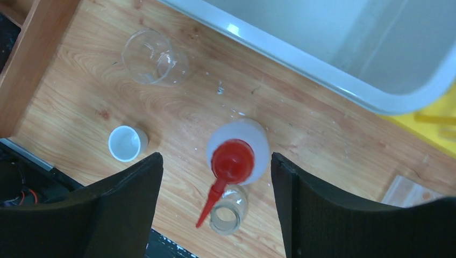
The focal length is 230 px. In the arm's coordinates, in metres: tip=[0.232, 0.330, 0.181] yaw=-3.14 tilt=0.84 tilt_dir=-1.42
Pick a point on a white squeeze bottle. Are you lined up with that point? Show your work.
White squeeze bottle: at (238, 151)
Going straight down, the gripper lands at: (221, 153)
Gap right in the image ~ 0.012 m
Gap up in the image ~ 0.001 m
Image right, in the arm's axes = (cos(yaw), sin(yaw)) = (cos(-3.14), sin(-3.14)) = (-1.000, -0.002)
Image up, in the arm's axes = (-sin(yaw), cos(yaw)) = (0.002, -1.000)
Move = gap right * image right + gap up * image up = 0.012 * (-1.000, -0.002) + 0.001 * (0.002, -1.000) = (-0.012, -0.001) m
Target = tip + move = (0.232, 0.330) + (-0.012, -0.001) = (0.220, 0.329) m
Length of the move = sqrt((-0.012)**2 + (-0.001)**2) = 0.012 m
Lined up (within 0.02 m)? 0.012 < 0.02, so yes
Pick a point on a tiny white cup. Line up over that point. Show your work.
Tiny white cup: at (128, 140)
Going straight down, the gripper lands at: (221, 153)
Gap right in the image ~ -0.149 m
Gap up in the image ~ -0.004 m
Image right, in the arm's axes = (cos(yaw), sin(yaw)) = (cos(-3.14), sin(-3.14)) = (-1.000, -0.002)
Image up, in the arm's axes = (-sin(yaw), cos(yaw)) = (0.002, -1.000)
Move = gap right * image right + gap up * image up = -0.149 * (-1.000, -0.002) + (-0.004) * (0.002, -1.000) = (0.149, 0.004) m
Target = tip + move = (0.232, 0.330) + (0.149, 0.004) = (0.381, 0.334) m
Length of the move = sqrt(0.149**2 + 0.004**2) = 0.149 m
Lined up already (within 0.02 m)? 0.149 >= 0.02, so no
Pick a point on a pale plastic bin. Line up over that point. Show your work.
Pale plastic bin: at (371, 47)
Going straight down, the gripper lands at: (221, 153)
Gap right in the image ~ 0.143 m
Gap up in the image ~ 0.103 m
Image right, in the arm's axes = (cos(yaw), sin(yaw)) = (cos(-3.14), sin(-3.14)) = (-1.000, -0.002)
Image up, in the arm's axes = (-sin(yaw), cos(yaw)) = (0.002, -1.000)
Move = gap right * image right + gap up * image up = 0.143 * (-1.000, -0.002) + 0.103 * (0.002, -1.000) = (-0.143, -0.103) m
Target = tip + move = (0.232, 0.330) + (-0.143, -0.103) = (0.089, 0.227) m
Length of the move = sqrt((-0.143)**2 + (-0.103)**2) = 0.176 m
Lined up already (within 0.02 m)? 0.176 >= 0.02, so no
